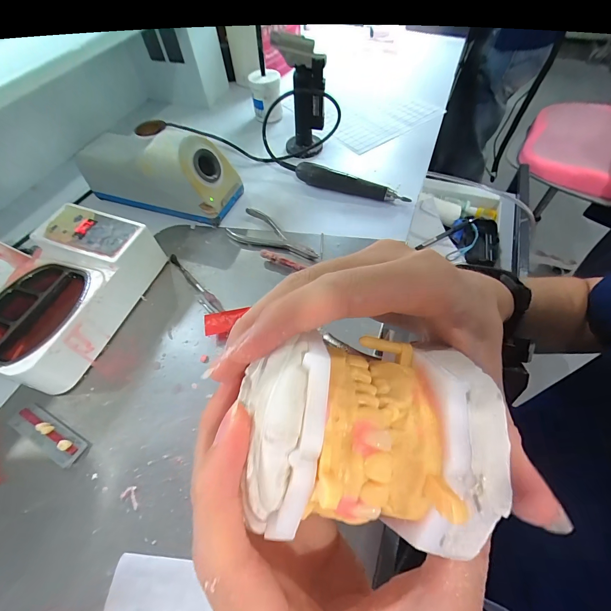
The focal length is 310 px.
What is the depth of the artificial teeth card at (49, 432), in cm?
27.7
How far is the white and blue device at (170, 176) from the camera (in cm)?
42.5
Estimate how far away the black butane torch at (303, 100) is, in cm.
45.7
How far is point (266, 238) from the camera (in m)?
0.399
